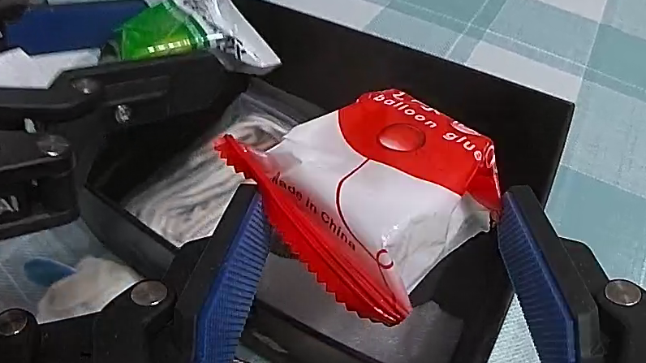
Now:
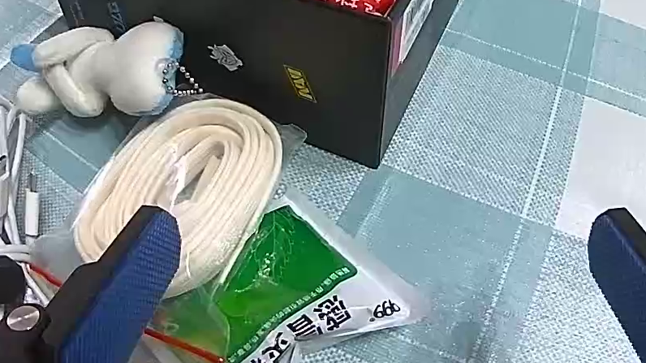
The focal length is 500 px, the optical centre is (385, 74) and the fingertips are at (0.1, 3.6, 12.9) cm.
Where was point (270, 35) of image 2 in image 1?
[323, 345]
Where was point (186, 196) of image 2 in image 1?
out of view
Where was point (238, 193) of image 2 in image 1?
out of view
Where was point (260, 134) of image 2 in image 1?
out of view
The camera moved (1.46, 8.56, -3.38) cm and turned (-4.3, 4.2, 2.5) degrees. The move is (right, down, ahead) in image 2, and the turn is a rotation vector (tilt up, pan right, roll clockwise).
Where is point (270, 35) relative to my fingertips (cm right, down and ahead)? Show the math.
Match in image 1: (323, 345)
Lens distortion: too large to triangulate
Depth by eye ≈ 16.4 cm
Right of the camera = (x - centre x) * depth / focal length = (270 - 385) * 16.4 / 500 = -3.8 cm
Down from the camera = (y - centre y) * depth / focal length = (35 - 74) * 16.4 / 500 = -1.3 cm
From the fingertips = (right, down, depth) - fingertips = (-3.8, -1.3, 16.4) - (0.1, 3.6, 12.9) = (-3.9, -4.9, 3.5) cm
Would the fingertips close on that exact spot? no
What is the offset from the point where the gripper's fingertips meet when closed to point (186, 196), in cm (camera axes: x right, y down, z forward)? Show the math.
Match in image 1: out of view, so can't triangulate
Depth by eye ≈ 15.6 cm
Right of the camera ≈ -6.8 cm
Down from the camera ≈ 4.1 cm
From the fingertips = (right, down, depth) - fingertips = (-6.8, 4.1, 15.6) - (0.1, 3.6, 12.9) = (-6.9, 0.5, 2.7) cm
Would the fingertips close on that exact spot? no
